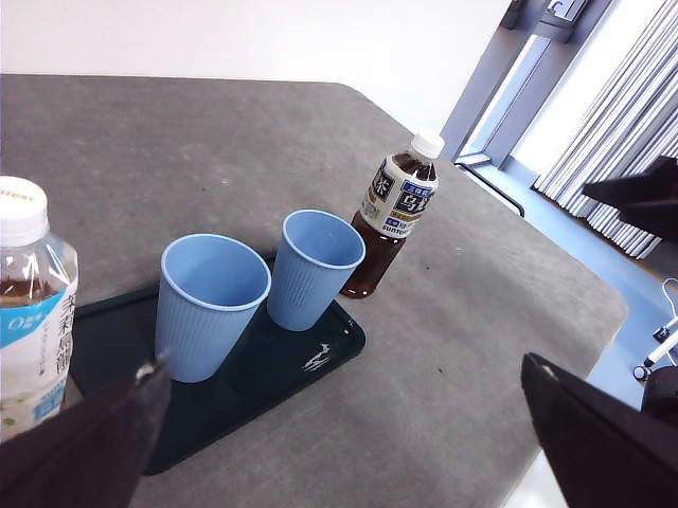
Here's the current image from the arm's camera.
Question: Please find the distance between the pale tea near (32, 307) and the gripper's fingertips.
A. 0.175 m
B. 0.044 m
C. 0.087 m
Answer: A.

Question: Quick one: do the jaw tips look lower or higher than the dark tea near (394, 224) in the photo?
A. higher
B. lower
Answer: B.

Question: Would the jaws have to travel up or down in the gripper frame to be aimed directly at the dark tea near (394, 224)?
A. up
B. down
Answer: B.

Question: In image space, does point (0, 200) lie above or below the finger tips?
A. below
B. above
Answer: B.

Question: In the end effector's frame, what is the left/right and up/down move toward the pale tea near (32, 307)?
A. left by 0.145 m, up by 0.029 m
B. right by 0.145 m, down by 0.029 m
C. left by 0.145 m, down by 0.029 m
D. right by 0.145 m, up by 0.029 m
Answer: C.

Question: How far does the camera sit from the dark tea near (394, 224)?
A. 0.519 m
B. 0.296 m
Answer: A.

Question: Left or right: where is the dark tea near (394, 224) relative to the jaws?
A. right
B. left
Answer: A.

